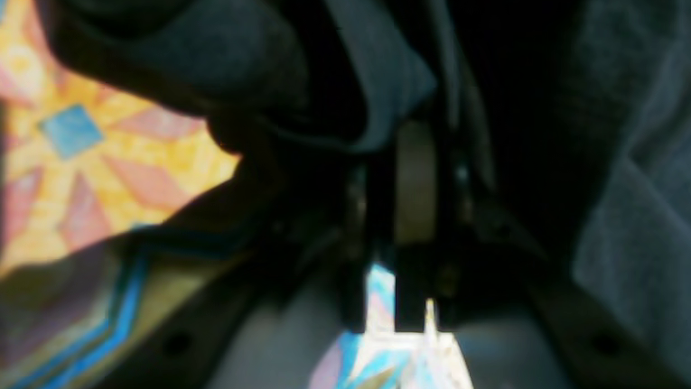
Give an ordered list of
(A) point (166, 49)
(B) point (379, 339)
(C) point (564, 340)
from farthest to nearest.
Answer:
(B) point (379, 339) > (A) point (166, 49) > (C) point (564, 340)

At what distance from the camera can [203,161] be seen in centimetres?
10.2

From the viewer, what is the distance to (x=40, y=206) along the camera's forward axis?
0.307 feet

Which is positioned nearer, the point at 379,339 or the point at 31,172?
the point at 31,172

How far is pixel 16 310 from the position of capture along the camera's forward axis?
0.307ft

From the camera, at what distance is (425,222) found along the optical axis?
0.10 metres

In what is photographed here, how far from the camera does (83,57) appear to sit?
92 millimetres

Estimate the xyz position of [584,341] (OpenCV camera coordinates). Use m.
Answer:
(0.032, 0.019, 0.062)

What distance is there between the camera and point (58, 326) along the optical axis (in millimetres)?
97

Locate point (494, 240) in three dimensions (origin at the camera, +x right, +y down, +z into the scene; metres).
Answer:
(0.026, 0.008, 0.082)

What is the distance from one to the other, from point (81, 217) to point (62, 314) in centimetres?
1.8

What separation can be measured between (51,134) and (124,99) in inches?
0.53

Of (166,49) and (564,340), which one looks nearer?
(564,340)

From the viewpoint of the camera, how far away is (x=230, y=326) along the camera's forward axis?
0.07 meters

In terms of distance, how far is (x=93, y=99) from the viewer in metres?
0.10

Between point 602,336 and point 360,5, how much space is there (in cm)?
8.0

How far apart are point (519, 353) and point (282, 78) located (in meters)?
0.07

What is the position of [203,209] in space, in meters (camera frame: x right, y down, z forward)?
(-0.028, 0.003, 0.104)

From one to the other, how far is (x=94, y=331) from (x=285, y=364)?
1.62 inches

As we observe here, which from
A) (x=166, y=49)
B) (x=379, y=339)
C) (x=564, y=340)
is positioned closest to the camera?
(x=564, y=340)

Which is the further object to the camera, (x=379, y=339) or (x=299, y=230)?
(x=379, y=339)

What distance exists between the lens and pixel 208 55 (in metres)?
0.09
